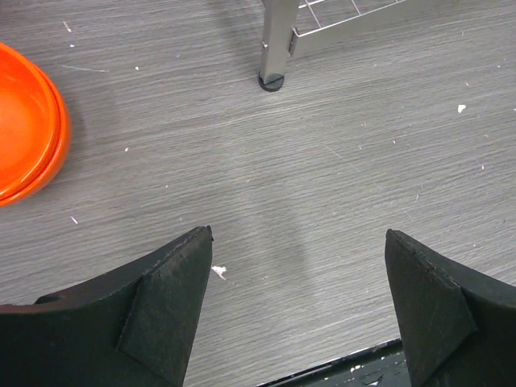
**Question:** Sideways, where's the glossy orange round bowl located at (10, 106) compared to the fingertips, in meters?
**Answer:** 0.202 m left

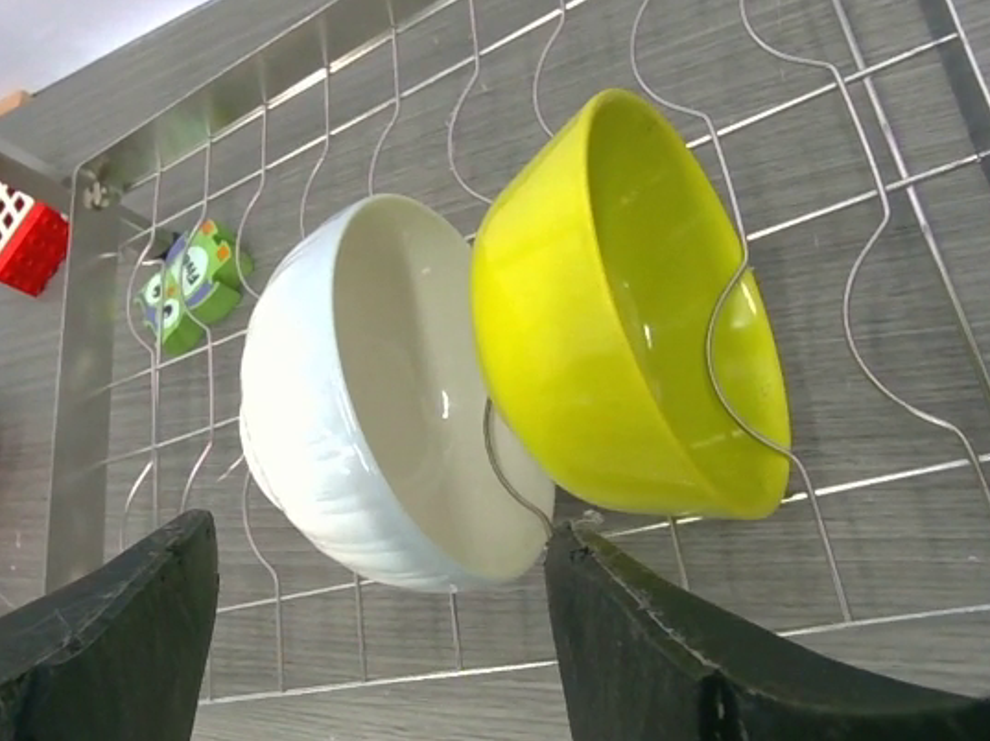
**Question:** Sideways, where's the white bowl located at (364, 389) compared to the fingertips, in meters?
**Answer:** 0.005 m left

